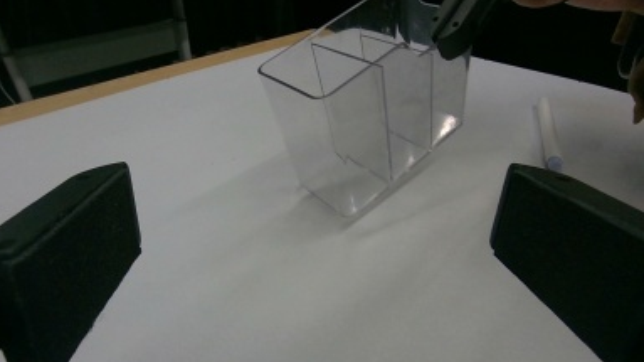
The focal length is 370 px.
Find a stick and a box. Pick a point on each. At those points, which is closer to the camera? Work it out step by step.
Stick: pixel (548, 137), depth ≈ 36.1 cm
Box: pixel (369, 117), depth ≈ 23.0 cm
Depths: 23.0 < 36.1
Answer: box
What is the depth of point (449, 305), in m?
0.217
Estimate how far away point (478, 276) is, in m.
0.234
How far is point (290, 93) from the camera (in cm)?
23.1
